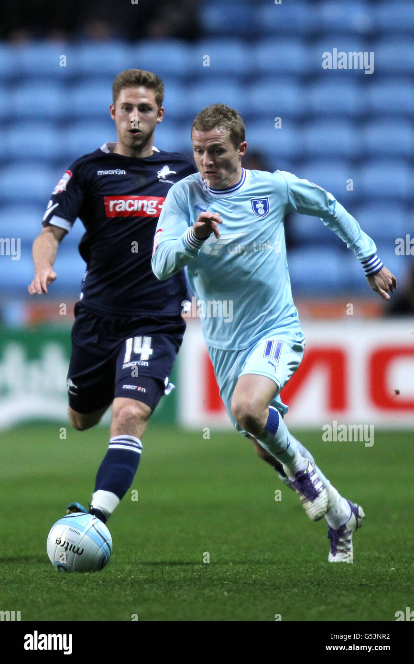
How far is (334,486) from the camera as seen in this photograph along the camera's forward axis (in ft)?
24.3

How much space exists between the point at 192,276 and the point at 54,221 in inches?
31.1

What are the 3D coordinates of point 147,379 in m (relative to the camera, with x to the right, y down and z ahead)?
(-0.29, 0.22, 4.59)

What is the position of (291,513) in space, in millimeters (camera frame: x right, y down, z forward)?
(563, 1208, 6391)

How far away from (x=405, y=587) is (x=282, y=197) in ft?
6.28

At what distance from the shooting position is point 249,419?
4.15 metres

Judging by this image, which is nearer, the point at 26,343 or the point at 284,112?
the point at 26,343

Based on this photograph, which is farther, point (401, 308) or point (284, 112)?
point (284, 112)

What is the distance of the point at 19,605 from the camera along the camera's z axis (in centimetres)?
337

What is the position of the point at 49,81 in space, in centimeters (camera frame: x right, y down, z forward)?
(-268, -424, 1630)

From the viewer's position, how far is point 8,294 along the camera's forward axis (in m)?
11.3

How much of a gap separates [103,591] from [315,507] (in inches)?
46.2

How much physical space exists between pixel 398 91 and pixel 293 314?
1160cm

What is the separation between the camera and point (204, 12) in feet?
54.9

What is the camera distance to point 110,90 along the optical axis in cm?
1566

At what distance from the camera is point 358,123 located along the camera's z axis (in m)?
15.3

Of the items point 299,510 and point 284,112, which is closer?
point 299,510

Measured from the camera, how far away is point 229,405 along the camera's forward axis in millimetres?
4668

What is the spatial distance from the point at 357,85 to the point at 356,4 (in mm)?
1669

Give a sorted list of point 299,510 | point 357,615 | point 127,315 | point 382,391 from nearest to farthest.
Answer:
point 357,615 → point 127,315 → point 299,510 → point 382,391

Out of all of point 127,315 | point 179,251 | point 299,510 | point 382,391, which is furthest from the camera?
point 382,391

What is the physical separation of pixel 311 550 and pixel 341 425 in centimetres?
558

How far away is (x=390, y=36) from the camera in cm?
1597
